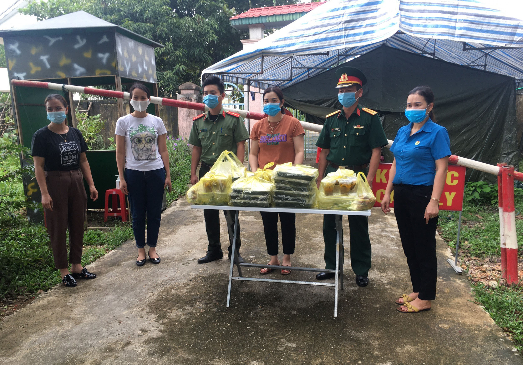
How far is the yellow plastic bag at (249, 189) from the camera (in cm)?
254.9
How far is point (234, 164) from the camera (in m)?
2.928
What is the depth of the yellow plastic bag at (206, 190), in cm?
265.0
